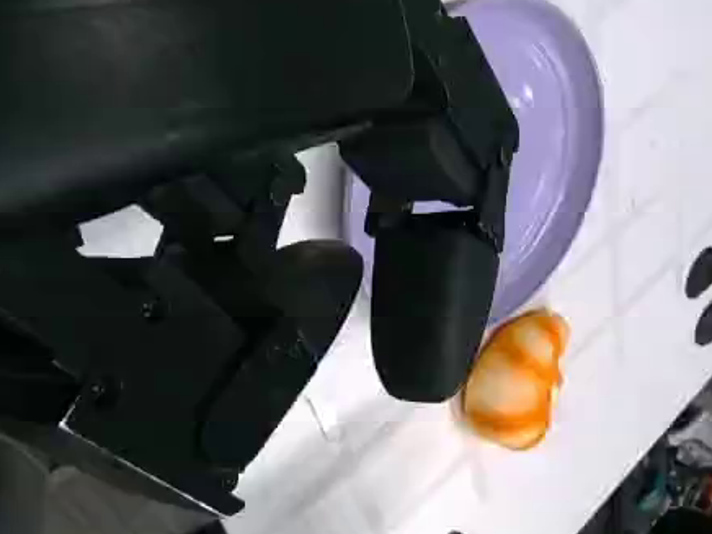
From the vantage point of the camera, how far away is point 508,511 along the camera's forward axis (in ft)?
1.818

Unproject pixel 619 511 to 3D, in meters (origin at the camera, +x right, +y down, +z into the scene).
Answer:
(0.532, 0.499, 1.250)

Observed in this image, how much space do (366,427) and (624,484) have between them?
3.325 ft

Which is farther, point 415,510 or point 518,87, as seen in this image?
point 415,510

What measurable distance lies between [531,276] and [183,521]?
0.998 metres

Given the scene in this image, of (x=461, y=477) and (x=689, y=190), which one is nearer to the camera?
(x=461, y=477)

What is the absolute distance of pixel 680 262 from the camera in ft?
1.924

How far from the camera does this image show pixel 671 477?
52.96 inches

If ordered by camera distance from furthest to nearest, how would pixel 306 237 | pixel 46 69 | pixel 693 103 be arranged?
pixel 693 103 > pixel 306 237 > pixel 46 69

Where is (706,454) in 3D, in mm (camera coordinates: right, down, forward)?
(1297, 702, 2257)

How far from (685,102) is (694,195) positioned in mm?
102

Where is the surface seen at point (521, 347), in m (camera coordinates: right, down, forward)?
(0.115, 0.056, 0.440)

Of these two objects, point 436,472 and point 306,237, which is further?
point 436,472

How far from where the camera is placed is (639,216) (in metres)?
0.515

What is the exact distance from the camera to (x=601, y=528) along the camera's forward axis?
1307mm

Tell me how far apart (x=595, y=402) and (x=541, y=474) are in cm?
8.4

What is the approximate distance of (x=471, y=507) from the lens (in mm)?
512

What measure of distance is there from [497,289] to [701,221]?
29.4cm

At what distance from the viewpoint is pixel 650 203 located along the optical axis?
0.519 m

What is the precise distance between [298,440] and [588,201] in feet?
0.793

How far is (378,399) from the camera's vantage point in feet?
1.321

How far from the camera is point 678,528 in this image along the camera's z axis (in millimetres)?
2324

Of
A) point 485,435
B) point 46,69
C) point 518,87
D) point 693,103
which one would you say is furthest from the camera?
point 693,103
